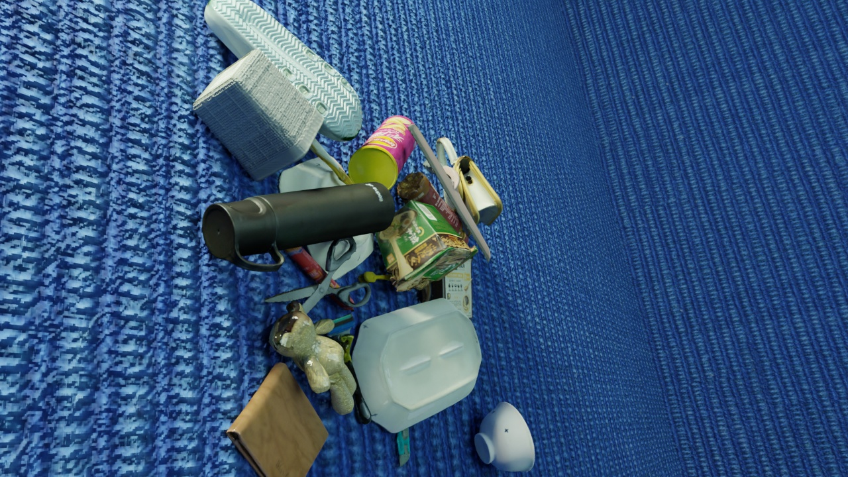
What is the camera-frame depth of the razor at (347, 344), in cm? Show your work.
Opposite edges: (343, 316), (359, 423)
Physical span across the line of sight ≈ 13.8 cm
Span in pixels = √((359 - 343)² + (423 - 316)²) = 108 px
Focal length ≈ 610 px
Depth = focal length · physical span / span in pixels = 610 · 13.8 / 108 = 77.9 cm
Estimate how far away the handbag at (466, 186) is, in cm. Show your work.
Opposite edges: (442, 137), (492, 223)
Physical span across the line of sight ≈ 18.6 cm
Span in pixels = √((492 - 442)² + (223 - 137)²) = 99 px
Depth = focal length · physical span / span in pixels = 610 · 18.6 / 99 = 114.6 cm
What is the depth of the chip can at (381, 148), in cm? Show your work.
Opposite edges: (401, 115), (365, 182)
Physical span across the line of sight ≈ 11.8 cm
Span in pixels = √((401 - 365)² + (182 - 115)²) = 76 px
Depth = focal length · physical span / span in pixels = 610 · 11.8 / 76 = 94.7 cm
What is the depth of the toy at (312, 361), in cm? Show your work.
Opposite edges: (275, 322), (354, 408)
Physical span across the line of sight ≈ 13.5 cm
Span in pixels = √((354 - 275)² + (408 - 322)²) = 117 px
Depth = focal length · physical span / span in pixels = 610 · 13.5 / 117 = 70.4 cm
